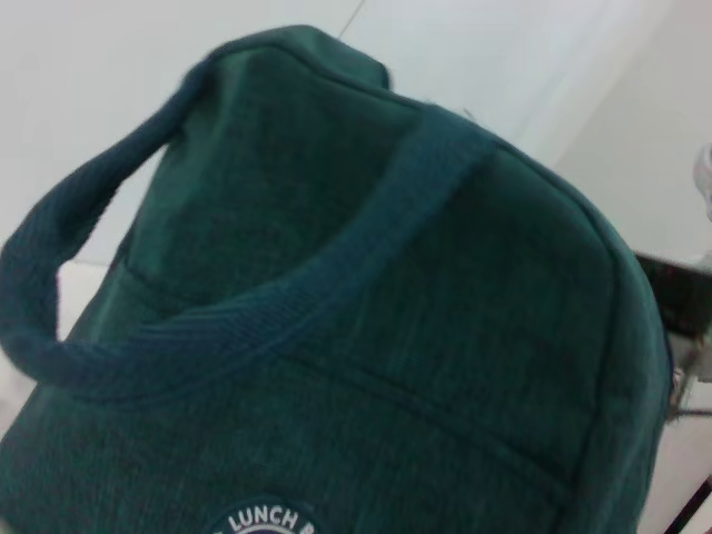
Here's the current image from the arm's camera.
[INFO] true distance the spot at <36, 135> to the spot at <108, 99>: 51mm.
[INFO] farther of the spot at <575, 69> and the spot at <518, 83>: The spot at <575, 69>.
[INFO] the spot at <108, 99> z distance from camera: 441mm.
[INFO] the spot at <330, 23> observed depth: 565mm.
